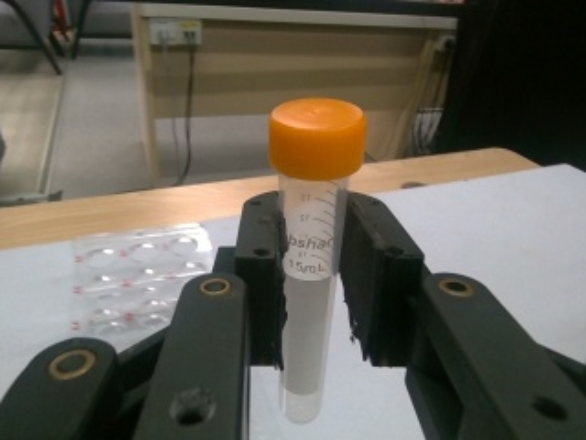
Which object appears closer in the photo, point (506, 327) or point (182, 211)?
point (506, 327)

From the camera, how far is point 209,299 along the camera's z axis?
0.067m

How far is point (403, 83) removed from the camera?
1.724 metres

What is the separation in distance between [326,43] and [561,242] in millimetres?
1302

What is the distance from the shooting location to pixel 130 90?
104.62 inches

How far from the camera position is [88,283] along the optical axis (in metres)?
0.203

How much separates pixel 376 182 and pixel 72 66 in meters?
3.294

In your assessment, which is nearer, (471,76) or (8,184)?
(471,76)

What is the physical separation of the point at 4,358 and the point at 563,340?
392 mm

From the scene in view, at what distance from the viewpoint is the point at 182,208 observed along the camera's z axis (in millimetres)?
422

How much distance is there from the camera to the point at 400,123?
1.816m

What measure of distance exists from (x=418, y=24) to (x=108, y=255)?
1661 mm

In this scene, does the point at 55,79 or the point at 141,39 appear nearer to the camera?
the point at 141,39

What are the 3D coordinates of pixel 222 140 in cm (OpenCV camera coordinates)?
(-37.9, -42.5, 210.6)

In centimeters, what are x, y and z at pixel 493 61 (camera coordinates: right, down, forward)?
(65.8, -52.2, 134.3)

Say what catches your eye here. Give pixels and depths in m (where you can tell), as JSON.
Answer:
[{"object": "clear rack", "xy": [136, 283]}, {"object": "orange-capped tube", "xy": [314, 275], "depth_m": 0.093}]

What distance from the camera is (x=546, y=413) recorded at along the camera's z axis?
50 mm

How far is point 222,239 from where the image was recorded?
0.360 metres
